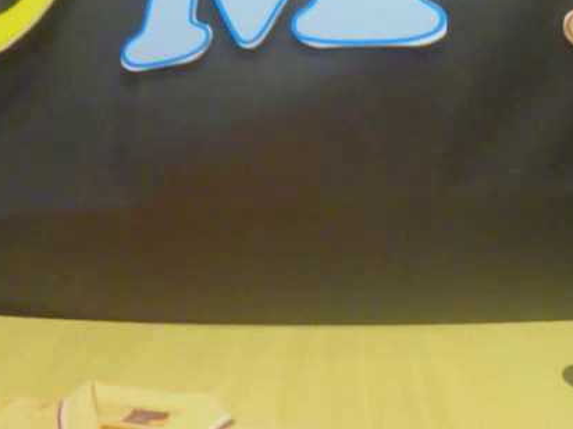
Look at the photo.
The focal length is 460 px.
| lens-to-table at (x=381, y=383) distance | 38.8 cm |
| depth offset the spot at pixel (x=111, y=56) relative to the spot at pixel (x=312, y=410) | 10.7 cm |
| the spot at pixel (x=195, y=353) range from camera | 47.5 cm |
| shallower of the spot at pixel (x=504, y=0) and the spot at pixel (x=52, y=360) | the spot at pixel (x=504, y=0) |
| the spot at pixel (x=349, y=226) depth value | 48.0 cm |
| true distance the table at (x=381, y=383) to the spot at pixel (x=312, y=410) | 7.7 cm |
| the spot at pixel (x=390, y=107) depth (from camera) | 43.2 cm |
